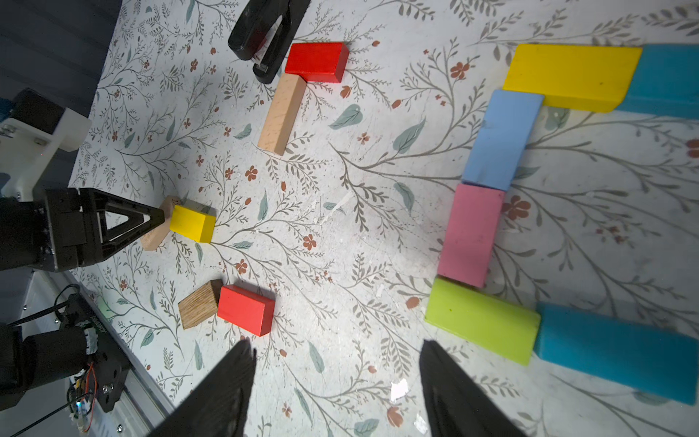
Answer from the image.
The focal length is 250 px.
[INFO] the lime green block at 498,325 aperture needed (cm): 3
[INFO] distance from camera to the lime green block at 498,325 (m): 0.15
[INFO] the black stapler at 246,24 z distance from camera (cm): 24
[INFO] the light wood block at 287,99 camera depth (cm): 24
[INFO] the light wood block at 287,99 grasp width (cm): 3
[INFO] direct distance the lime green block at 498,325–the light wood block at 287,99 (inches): 10
